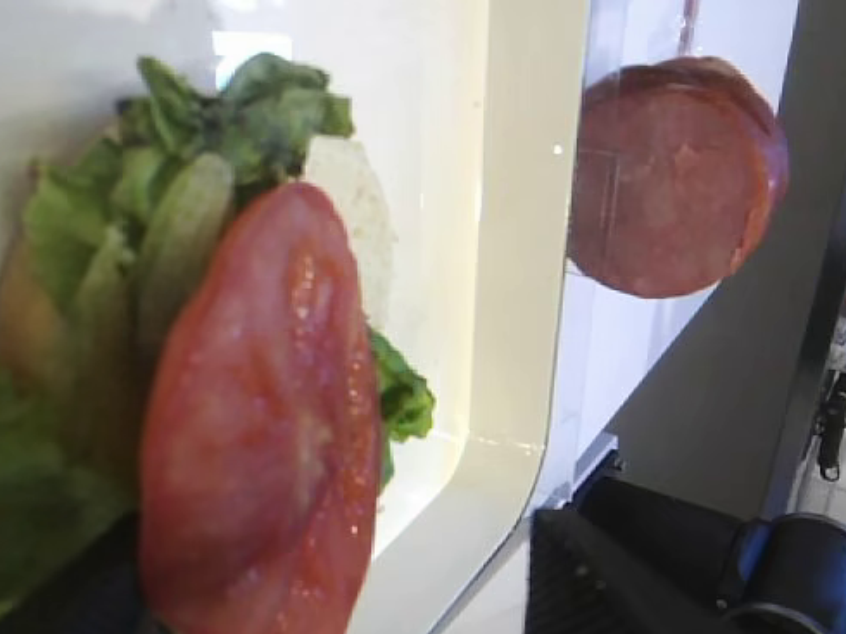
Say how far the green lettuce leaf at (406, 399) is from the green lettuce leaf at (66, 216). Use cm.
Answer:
6.8 centimetres
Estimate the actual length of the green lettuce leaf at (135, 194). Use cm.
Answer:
1.0 centimetres
